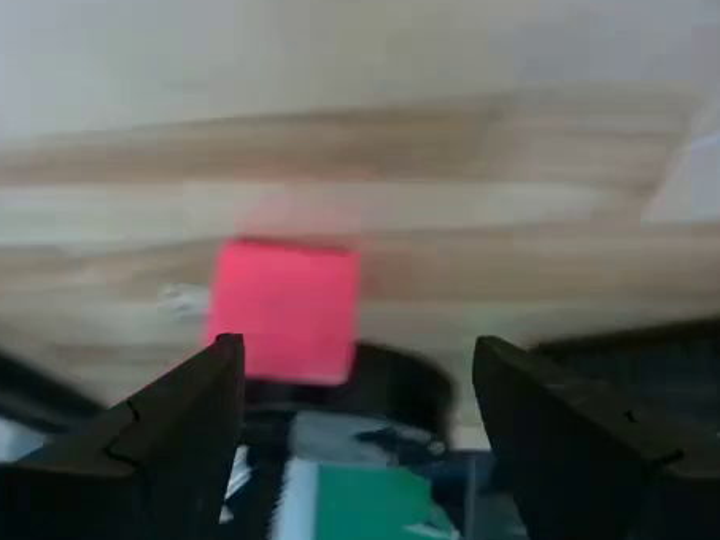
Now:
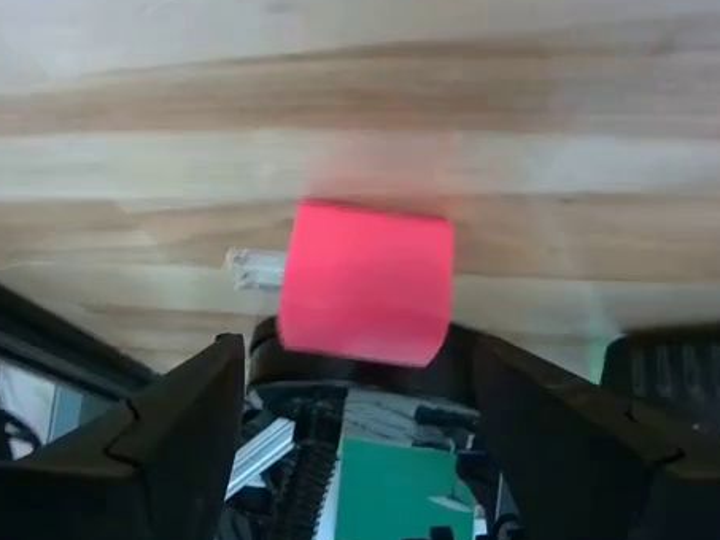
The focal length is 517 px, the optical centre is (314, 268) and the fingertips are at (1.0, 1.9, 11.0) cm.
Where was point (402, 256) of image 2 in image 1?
[313, 286]
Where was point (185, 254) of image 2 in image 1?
[122, 292]
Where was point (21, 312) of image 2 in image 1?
out of view
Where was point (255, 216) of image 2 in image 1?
[186, 255]
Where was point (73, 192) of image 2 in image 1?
[19, 239]
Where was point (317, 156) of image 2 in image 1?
[243, 202]
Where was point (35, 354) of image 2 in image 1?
out of view
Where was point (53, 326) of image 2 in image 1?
[4, 367]
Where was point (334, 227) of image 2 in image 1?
[256, 262]
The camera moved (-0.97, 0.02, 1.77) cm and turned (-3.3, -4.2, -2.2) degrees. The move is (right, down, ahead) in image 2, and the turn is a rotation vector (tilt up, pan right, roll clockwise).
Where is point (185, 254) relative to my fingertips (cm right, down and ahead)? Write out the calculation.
In image 1: (122, 292)
Lens distortion: small, but there's too little parallax to triangulate reliably
Depth: about 18.5 cm
Right of the camera = (x - centre x) * depth / focal length = (185 - 314) * 18.5 / 517 = -4.6 cm
Down from the camera = (y - centre y) * depth / focal length = (254 - 268) * 18.5 / 517 = -0.5 cm
From the fingertips = (right, down, depth) - fingertips = (-4.6, -0.5, 18.5) - (1.0, 1.9, 11.0) = (-5.6, -2.4, 7.5) cm
Is that point where the fingertips would close? no
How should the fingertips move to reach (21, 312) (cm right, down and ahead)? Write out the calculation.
In image 1: out of view, so can't triangulate
Depth: about 25.1 cm
Right of the camera: about -14.4 cm
Down from the camera: about 2.1 cm
From the fingertips = (right, down, depth) - fingertips = (-14.4, 2.1, 25.1) - (1.0, 1.9, 11.0) = (-15.4, 0.2, 14.1) cm
Is that point where the fingertips would close? no
